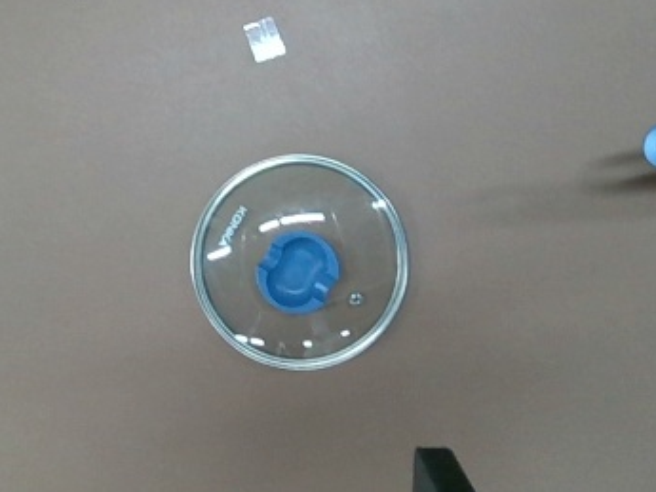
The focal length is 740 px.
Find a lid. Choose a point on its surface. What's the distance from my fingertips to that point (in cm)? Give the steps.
Where the fingertips would meet: pixel (199, 461), depth ≈ 16.4 cm
Lid: pixel (299, 264), depth ≈ 55.5 cm
Ahead = object depth - fingertip depth = 55.5 - 16.4 = 39.1 cm
Right of the fingertips ≈ 5.1 cm
Down from the fingertips ≈ -0.1 cm
Total distance = √(ahead² + right² + down²) = √(39.1² + 5.1² + (-0.1)²) = 39.4 cm
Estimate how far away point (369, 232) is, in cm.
58.1
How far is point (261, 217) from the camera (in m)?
0.590
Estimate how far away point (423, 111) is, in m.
0.573
